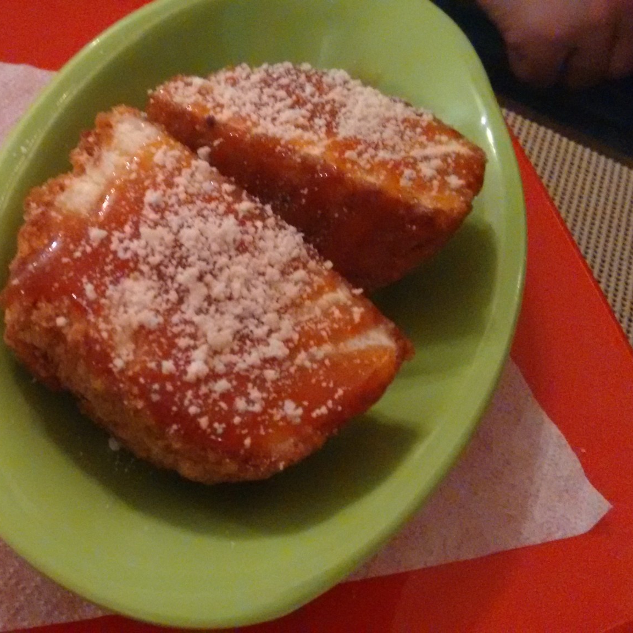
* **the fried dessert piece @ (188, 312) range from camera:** 21.8 cm.
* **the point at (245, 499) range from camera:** 23.0 cm.
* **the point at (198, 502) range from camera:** 22.9 cm.
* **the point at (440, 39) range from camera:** 28.3 cm.
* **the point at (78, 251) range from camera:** 22.1 cm.
